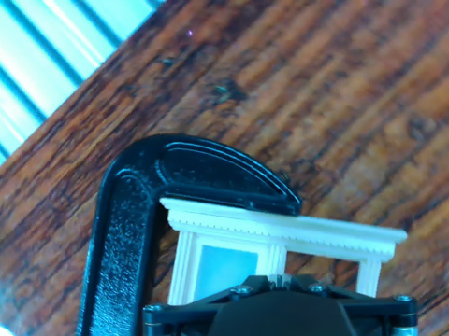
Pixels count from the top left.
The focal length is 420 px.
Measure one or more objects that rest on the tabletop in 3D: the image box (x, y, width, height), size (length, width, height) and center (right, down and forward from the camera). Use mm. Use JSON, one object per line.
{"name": "white miniature window frame", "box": [160, 198, 247, 107], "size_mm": [156, 70, 23], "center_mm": [38, 63, 285]}

